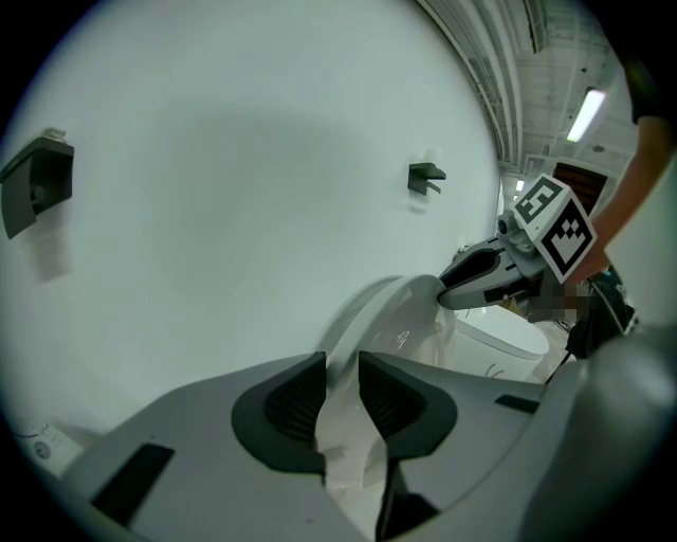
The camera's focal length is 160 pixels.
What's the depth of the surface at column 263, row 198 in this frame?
29.5cm.
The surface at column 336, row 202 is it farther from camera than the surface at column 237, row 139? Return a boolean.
True
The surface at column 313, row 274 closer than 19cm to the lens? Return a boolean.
False
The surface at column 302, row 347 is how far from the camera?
49.0cm.
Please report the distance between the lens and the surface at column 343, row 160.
36.9cm.
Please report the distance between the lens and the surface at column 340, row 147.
34.9cm.
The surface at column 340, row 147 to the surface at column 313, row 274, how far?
34.5cm.
